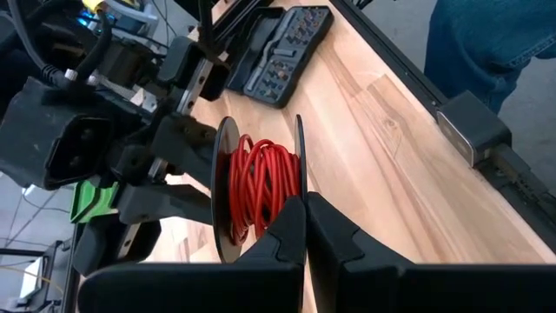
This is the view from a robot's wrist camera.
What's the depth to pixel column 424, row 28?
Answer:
116.9 centimetres
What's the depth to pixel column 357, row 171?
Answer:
30.4 centimetres
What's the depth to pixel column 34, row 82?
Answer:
15.3 centimetres
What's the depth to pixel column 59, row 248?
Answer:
257.5 centimetres
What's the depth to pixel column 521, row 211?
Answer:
20.9 centimetres
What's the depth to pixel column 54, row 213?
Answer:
299.5 centimetres
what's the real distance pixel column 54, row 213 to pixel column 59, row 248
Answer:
62.1 centimetres
